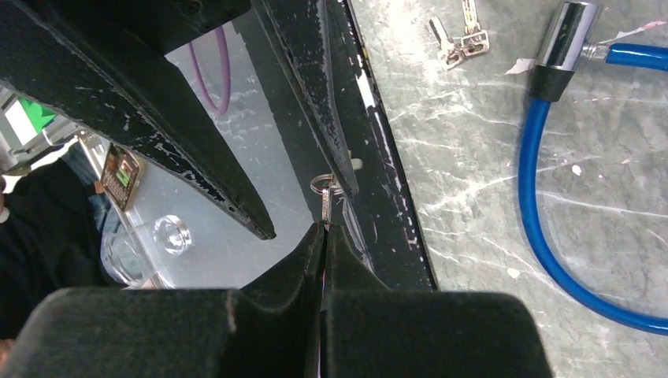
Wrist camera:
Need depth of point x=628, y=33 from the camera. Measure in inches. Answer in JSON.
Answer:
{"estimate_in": 8.4}
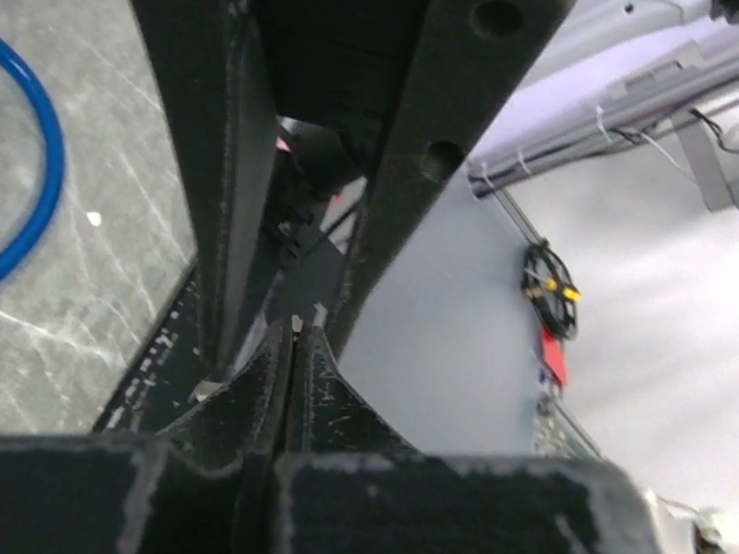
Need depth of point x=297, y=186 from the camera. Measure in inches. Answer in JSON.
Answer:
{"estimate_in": 21.1}
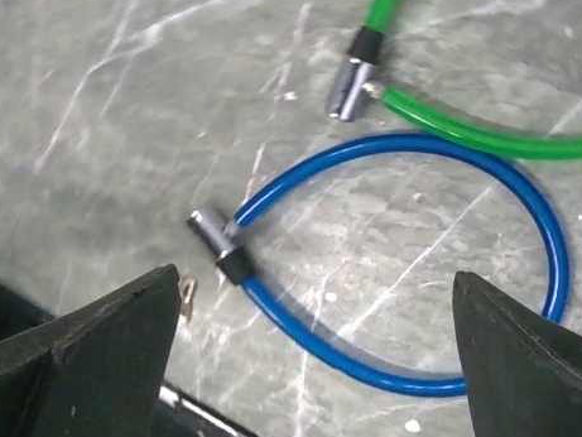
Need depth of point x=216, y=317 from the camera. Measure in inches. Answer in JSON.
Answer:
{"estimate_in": 17.0}
